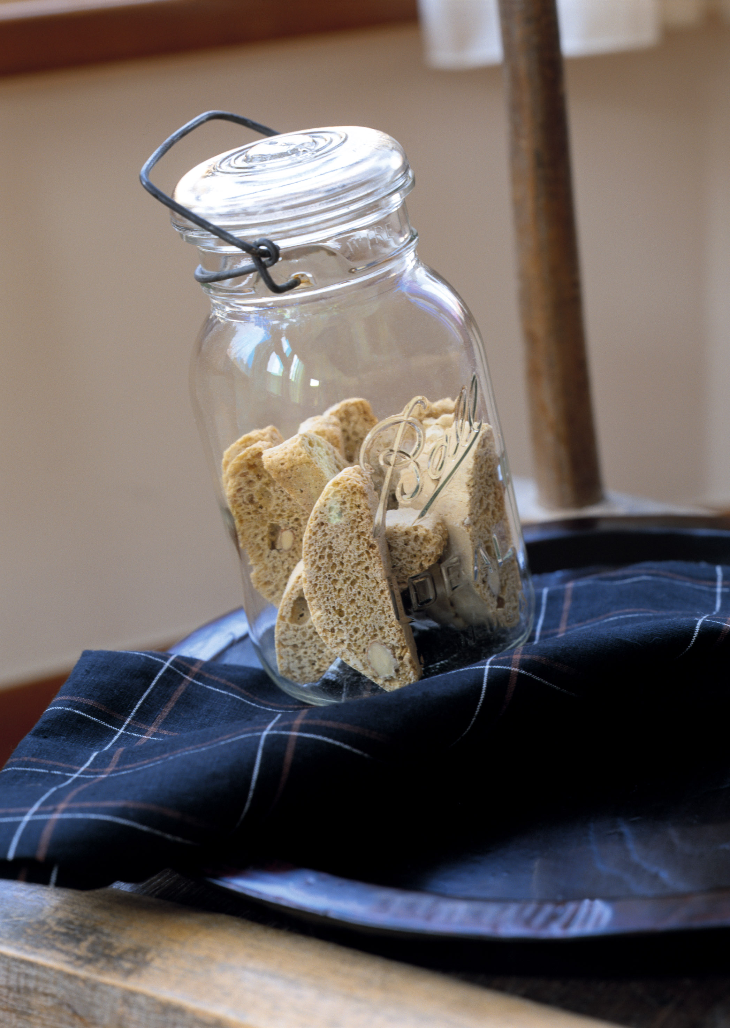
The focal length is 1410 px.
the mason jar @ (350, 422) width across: 118 millimeters
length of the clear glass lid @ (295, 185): 93 millimeters
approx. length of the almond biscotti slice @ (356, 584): 84 millimeters
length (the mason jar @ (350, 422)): 231 millimeters
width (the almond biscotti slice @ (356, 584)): 34 millimeters
